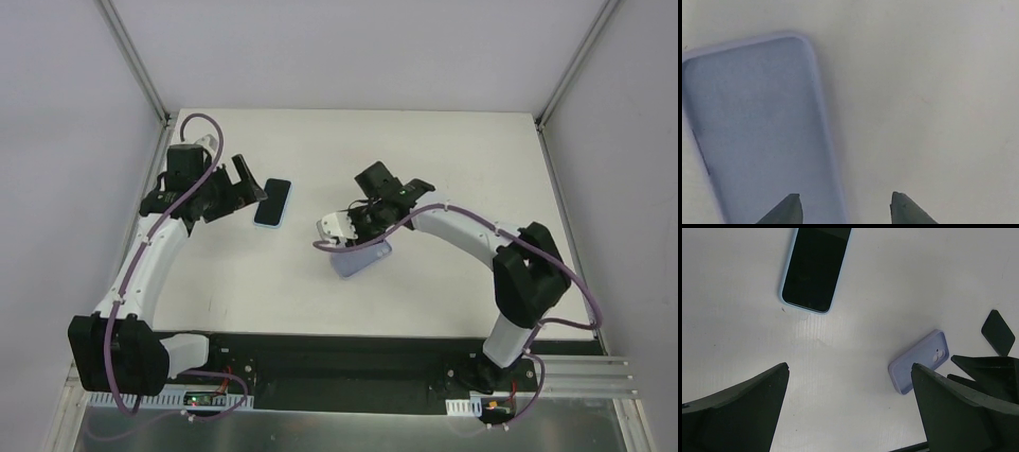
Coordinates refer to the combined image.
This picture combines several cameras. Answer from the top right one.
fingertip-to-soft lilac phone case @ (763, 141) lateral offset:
Left: 49 mm
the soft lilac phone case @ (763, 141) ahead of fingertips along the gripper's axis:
63 mm
